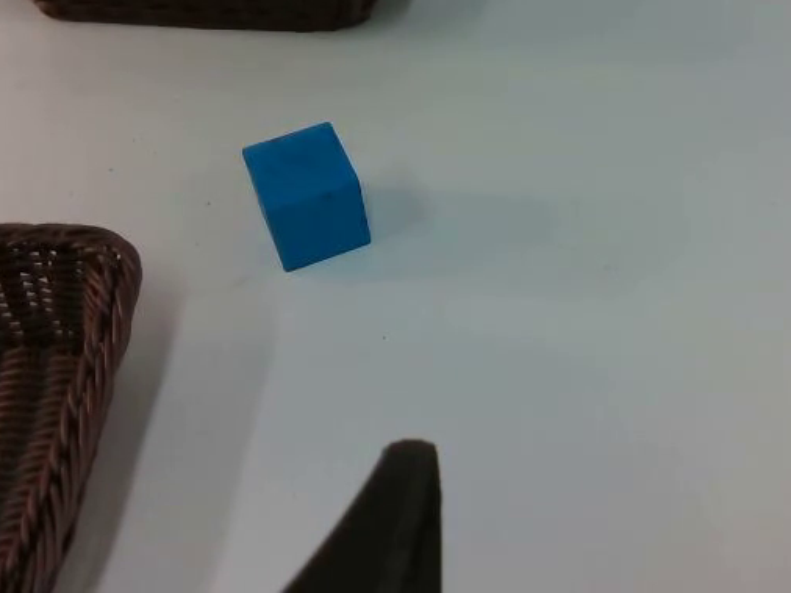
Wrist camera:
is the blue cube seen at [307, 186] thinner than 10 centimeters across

Yes

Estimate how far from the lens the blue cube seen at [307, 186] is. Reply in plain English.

The camera is 47.6 centimeters from the blue cube seen at [307, 186].

